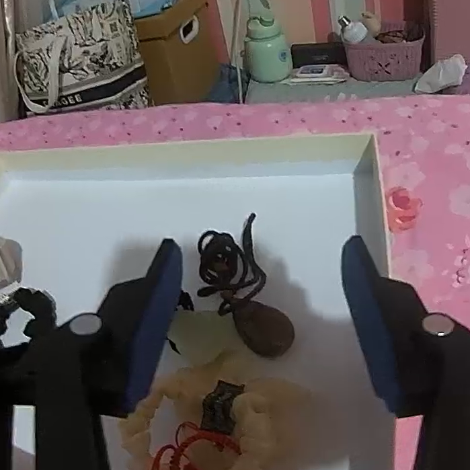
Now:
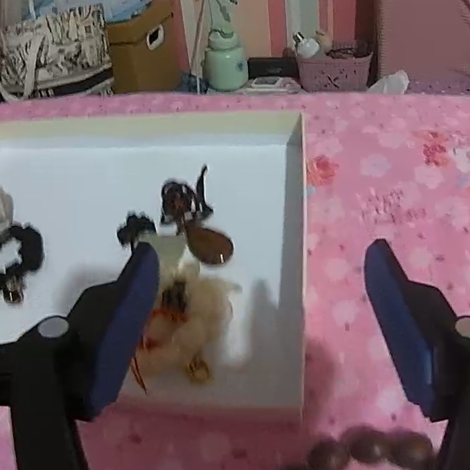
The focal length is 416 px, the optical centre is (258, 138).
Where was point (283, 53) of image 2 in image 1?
[328, 38]
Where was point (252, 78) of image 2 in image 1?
[297, 67]
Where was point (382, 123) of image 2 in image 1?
[467, 139]
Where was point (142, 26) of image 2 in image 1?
[174, 19]
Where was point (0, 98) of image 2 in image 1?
[23, 108]
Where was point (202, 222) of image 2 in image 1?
[251, 293]
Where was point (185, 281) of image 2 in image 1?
[232, 383]
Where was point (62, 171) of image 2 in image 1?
[79, 213]
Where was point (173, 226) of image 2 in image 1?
[214, 299]
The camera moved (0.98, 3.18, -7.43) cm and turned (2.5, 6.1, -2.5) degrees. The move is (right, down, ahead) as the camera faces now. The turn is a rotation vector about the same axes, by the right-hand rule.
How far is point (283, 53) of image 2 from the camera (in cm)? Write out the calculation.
Same point in image 1: (328, 38)
Lens distortion: small
With the camera's turn undone = (328, 38) rotated by (-2.5, -6.1, 2.5) degrees = (286, 60)
Disparity in y = 60 - 53 = 7 px, too small to triangulate
Depth: about 112.1 cm
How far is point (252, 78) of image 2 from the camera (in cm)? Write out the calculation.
Same point in image 1: (297, 67)
Lens distortion: small
With the camera's turn undone = (297, 67) rotated by (-2.5, -6.1, 2.5) degrees = (255, 87)
Disparity in y = 87 - 78 = 9 px, too small to triangulate
Depth: about 111.8 cm
